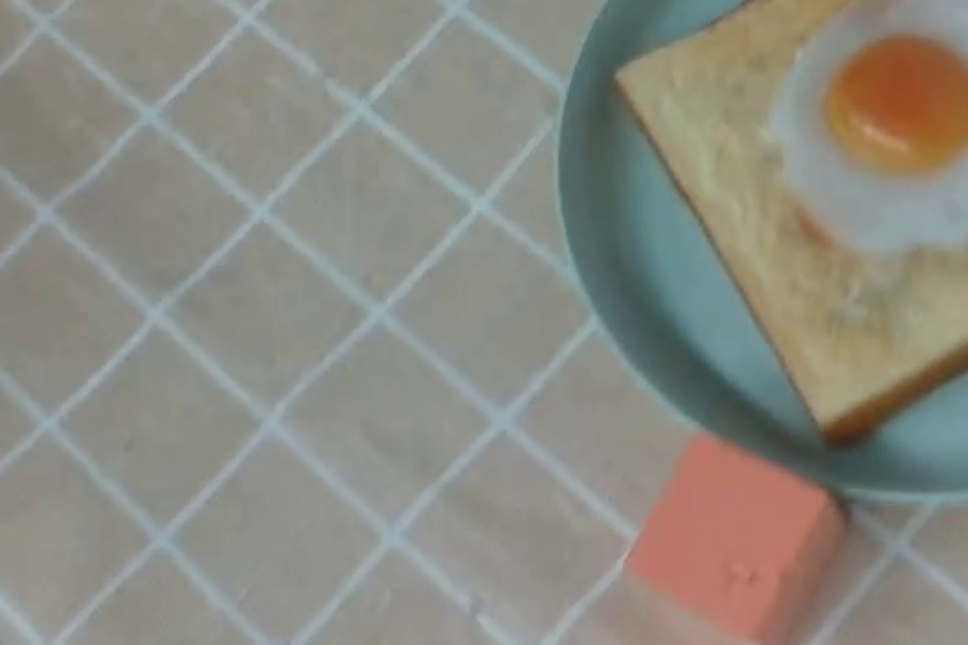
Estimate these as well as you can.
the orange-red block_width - 4.1 centimetres
